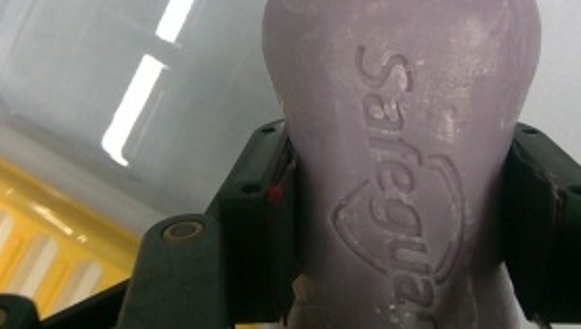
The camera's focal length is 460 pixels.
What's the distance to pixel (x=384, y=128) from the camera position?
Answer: 2.8 inches.
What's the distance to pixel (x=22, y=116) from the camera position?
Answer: 7.0 inches.
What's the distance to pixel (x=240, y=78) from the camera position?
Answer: 6.5 inches.
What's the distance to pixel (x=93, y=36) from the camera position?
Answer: 6.7 inches.
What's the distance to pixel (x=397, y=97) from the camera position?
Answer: 2.7 inches.
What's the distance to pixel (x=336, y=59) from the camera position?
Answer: 2.8 inches.
